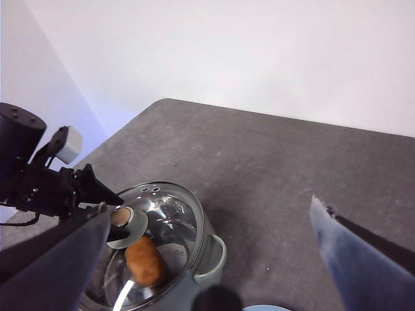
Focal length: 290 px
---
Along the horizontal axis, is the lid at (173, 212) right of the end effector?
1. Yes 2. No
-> 2.
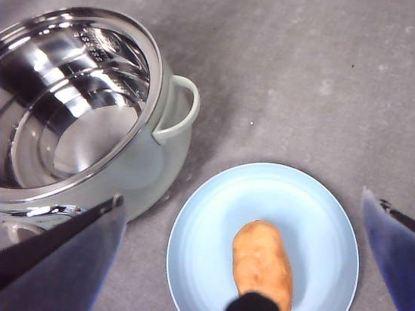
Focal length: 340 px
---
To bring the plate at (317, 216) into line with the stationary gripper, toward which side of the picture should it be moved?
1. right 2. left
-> 2.
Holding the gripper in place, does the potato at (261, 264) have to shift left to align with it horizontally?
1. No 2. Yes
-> 2.
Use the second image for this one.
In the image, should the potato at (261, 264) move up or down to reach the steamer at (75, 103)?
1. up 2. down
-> 1.
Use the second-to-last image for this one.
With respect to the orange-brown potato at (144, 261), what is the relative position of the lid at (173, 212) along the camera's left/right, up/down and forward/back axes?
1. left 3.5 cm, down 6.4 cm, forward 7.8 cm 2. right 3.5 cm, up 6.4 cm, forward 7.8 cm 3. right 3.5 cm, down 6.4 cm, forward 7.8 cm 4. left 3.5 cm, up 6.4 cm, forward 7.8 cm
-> 2.
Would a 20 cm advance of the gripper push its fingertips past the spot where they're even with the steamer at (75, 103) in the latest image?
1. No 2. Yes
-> 1.
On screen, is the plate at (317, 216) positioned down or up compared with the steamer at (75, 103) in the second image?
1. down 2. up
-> 1.
